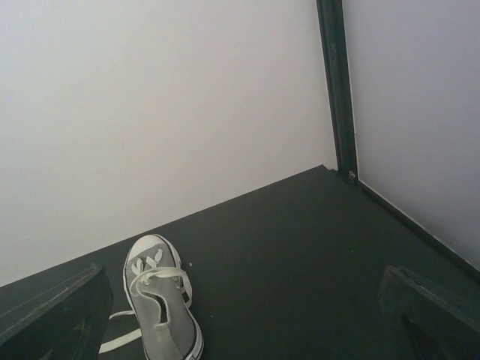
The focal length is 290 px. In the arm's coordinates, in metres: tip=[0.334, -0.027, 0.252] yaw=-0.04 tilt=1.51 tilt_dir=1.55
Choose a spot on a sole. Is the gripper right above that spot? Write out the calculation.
Sole: pixel (177, 260)
Where the gripper would land: below the picture
Offset right in the picture ≈ -0.173 m
Offset up in the picture ≈ 0.275 m
Picture right, in the arm's axes = (cos(yaw), sin(yaw)) = (cos(-0.04), sin(-0.04)) = (0.999, -0.040)
Picture up, in the arm's axes = (-sin(yaw), cos(yaw)) = (0.040, 0.999)
Move = offset right × picture right + offset up × picture up = -0.173 × (0.999, -0.040) + 0.275 × (0.040, 0.999) = (-0.162, 0.282) m
Target = tip + move = (0.334, -0.027) + (-0.162, 0.282) = (0.172, 0.255) m
Length of the move = √((-0.162)² + 0.282²) = 0.325 m
Lined up (within 0.02 m)? 0.325 ≥ 0.02, so no
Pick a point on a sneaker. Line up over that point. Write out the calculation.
Sneaker: pixel (157, 286)
Where the gripper would land: below the picture
Offset right in the picture ≈ -0.158 m
Offset up in the picture ≈ 0.179 m
Picture right, in the arm's axes = (cos(yaw), sin(yaw)) = (cos(-0.04), sin(-0.04)) = (0.999, -0.040)
Picture up, in the arm's axes = (-sin(yaw), cos(yaw)) = (0.040, 0.999)
Move = offset right × picture right + offset up × picture up = -0.158 × (0.999, -0.040) + 0.179 × (0.040, 0.999) = (-0.151, 0.185) m
Target = tip + move = (0.334, -0.027) + (-0.151, 0.185) = (0.183, 0.158) m
Length of the move = √((-0.151)² + 0.185²) = 0.239 m
Lined up already (within 0.02 m)? 0.239 ≥ 0.02, so no
